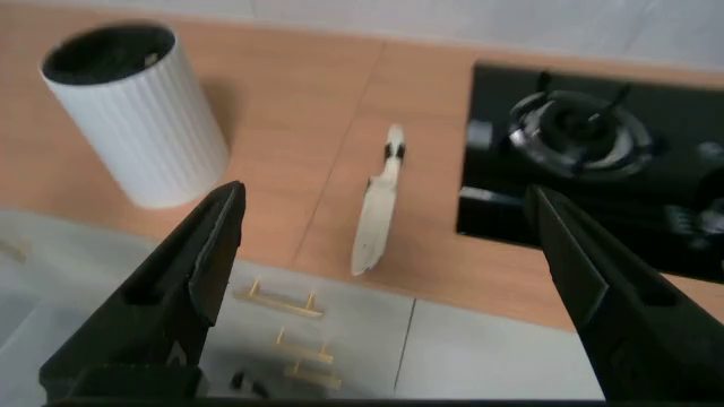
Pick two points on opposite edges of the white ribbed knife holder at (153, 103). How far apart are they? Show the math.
Actual span ≈ 14.4 cm
Opposite edges: (93, 146), (194, 74)
Apparent span = √((194 - 93)² + (146 - 74)²) = 124 px
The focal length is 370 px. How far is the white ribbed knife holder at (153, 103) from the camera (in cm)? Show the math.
Distance from the camera = focal length × actual span / apparent span = 370 × 14.4 / 124 = 43.0 cm
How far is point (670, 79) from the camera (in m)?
0.685
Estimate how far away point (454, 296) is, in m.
0.411
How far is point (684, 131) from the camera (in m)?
0.561
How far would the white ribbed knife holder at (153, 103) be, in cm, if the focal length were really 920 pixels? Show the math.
Distance from the camera = focal length × actual span / apparent span = 920 × 14.4 / 124 = 106.8 cm
